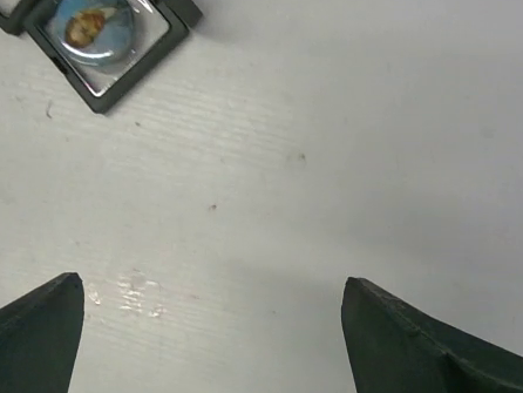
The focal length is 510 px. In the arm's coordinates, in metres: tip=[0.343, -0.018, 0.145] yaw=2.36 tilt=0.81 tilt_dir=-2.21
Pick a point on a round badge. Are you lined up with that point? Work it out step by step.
Round badge: pixel (95, 19)
Going straight down, the gripper lands at: (251, 241)
Gap right in the picture ≈ -0.084 m
Gap up in the picture ≈ 0.121 m
Picture right, in the arm's axes = (cos(yaw), sin(yaw)) = (cos(2.36), sin(2.36)) = (-0.710, 0.704)
Picture up, in the arm's axes = (-sin(yaw), cos(yaw)) = (-0.704, -0.710)
Move = gap right × picture right + gap up × picture up = -0.084 × (-0.710, 0.704) + 0.121 × (-0.704, -0.710) = (-0.026, -0.145) m
Goal = tip + move = (0.343, -0.018) + (-0.026, -0.145) = (0.317, -0.163) m
Distance to move = √((-0.026)² + (-0.145)²) = 0.147 m
Lined up (within 0.02 m)? 0.147 ≥ 0.02, so no
